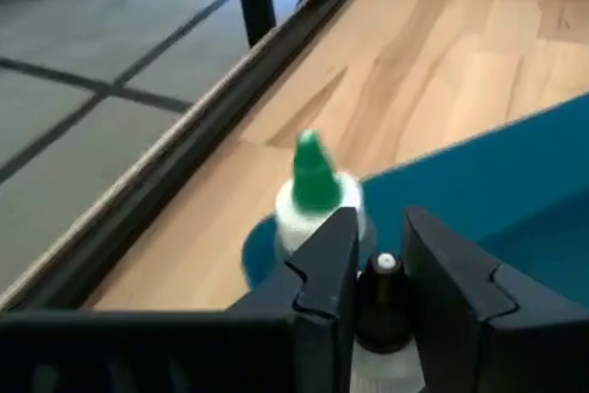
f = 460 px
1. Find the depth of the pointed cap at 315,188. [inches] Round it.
Approx. 5 inches.
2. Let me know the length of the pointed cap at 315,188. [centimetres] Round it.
Approx. 2 centimetres.
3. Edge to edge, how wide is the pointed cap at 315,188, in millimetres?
Approx. 10 millimetres.
